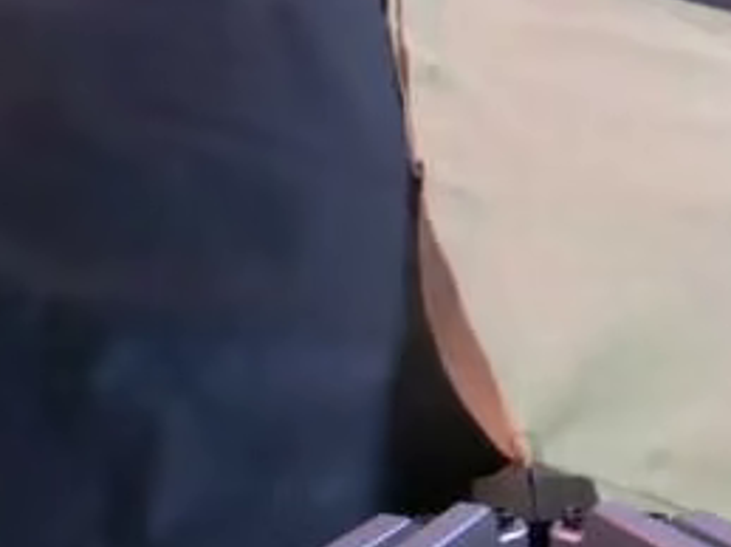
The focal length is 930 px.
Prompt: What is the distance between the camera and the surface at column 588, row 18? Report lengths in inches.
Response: 21.1

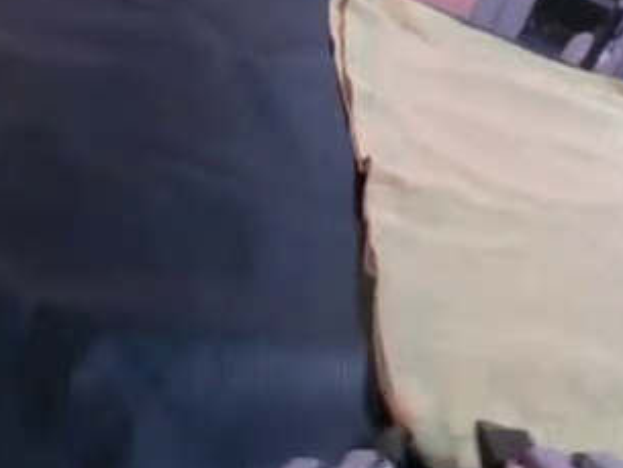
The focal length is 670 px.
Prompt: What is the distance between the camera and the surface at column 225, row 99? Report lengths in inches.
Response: 14.9

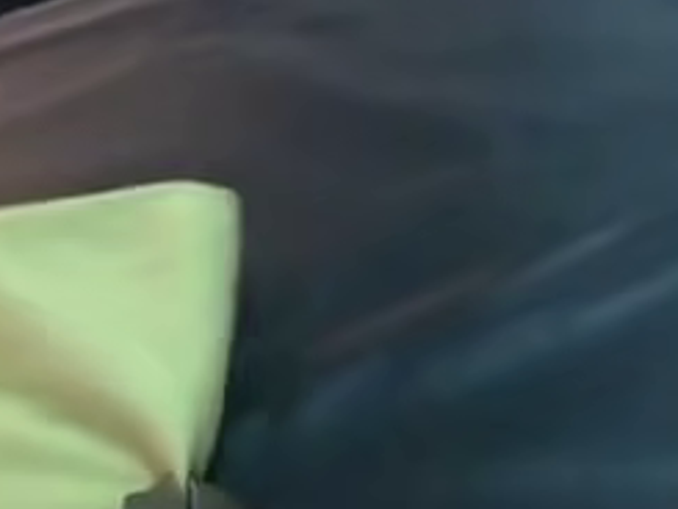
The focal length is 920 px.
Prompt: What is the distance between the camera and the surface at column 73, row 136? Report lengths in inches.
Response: 16.4

